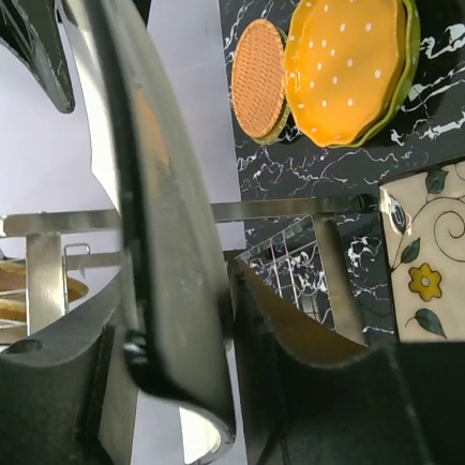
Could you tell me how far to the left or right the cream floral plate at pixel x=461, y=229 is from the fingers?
0.217 meters to the right.
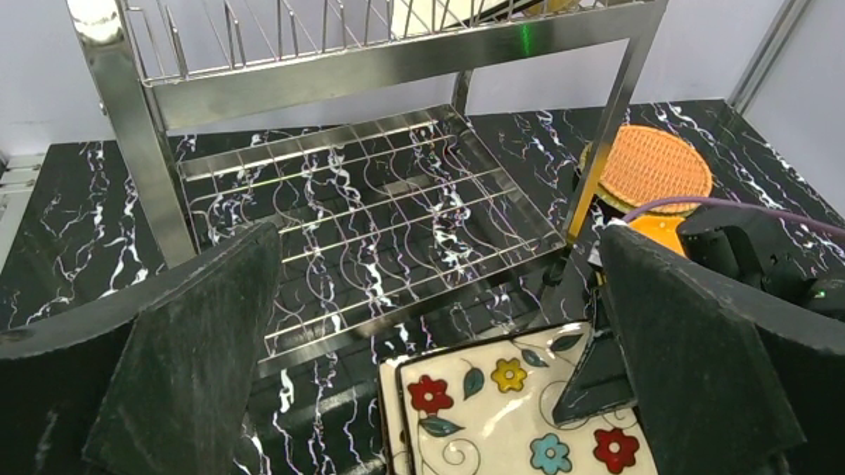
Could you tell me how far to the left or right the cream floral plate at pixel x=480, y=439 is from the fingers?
0.027 meters to the right.
